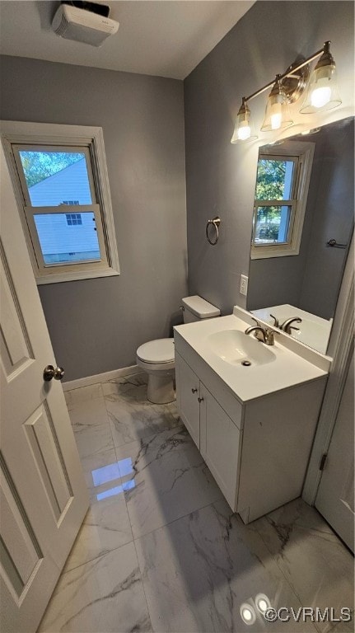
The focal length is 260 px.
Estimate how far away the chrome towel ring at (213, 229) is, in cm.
182.9
